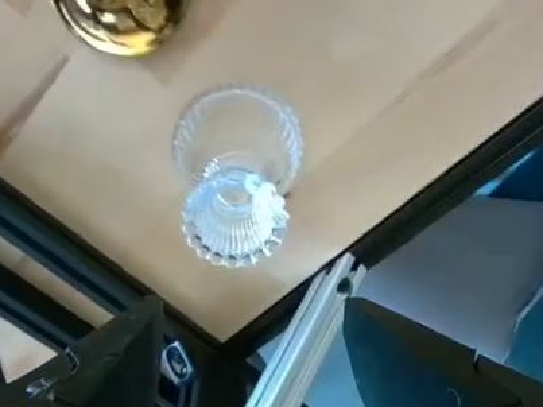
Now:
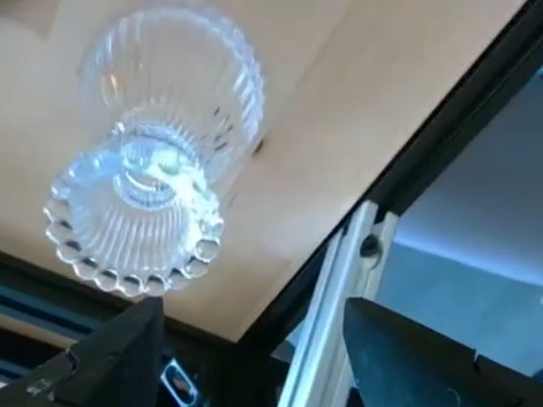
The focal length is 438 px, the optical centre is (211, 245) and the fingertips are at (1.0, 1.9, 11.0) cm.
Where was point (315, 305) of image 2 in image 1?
[295, 322]
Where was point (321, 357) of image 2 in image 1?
[291, 367]
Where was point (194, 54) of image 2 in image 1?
[262, 124]
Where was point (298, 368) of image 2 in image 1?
[270, 373]
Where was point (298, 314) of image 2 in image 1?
[276, 330]
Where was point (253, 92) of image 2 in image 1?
[296, 159]
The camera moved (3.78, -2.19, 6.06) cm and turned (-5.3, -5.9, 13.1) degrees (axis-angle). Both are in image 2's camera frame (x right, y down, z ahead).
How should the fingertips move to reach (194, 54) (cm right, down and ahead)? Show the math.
Same point in image 1: (262, 124)
Lens distortion: small
With the camera's turn undone = (262, 124) rotated by (5.3, 5.9, -13.1) degrees = (275, 63)
Parallax in x = 275 - 194 = 81 px
Pixels from centre = 275 - 211 = 64 px
Depth = (focal length * move right - pixels from centre * move ahead) / parallax = (438 * 3.78 - 64 * 6.06) / 81 = (1655.64 - 387.84) / 81 = 1267.8 / 81 = 15.7 cm
Right of the camera = (x - centre x) * depth / focal length = (194 - 211) * 15.7 / 438 = -0.6 cm
Down from the camera = (y - centre y) * depth / focal length = (54 - 245) * 15.7 / 438 = -6.8 cm
From the fingertips = (right, down, depth) - fingertips = (-0.6, -6.8, 15.7) - (1.0, 1.9, 11.0) = (-1.6, -8.7, 4.7) cm
Between the fingers? no
